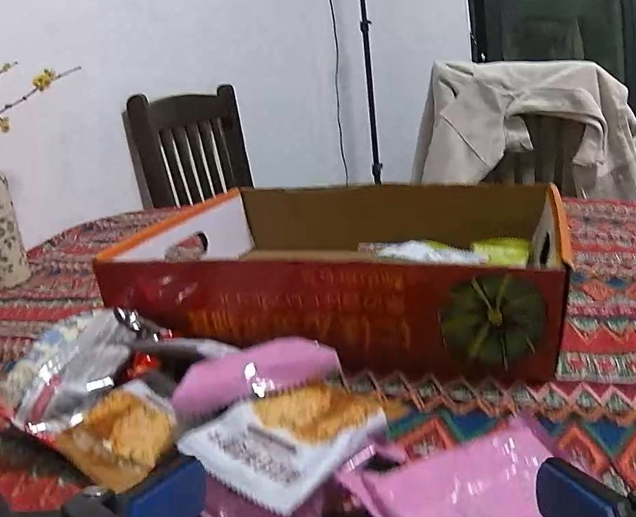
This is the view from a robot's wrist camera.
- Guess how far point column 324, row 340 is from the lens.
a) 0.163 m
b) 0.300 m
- b
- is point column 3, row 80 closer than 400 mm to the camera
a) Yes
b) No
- b
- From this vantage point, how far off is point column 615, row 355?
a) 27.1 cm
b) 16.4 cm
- a
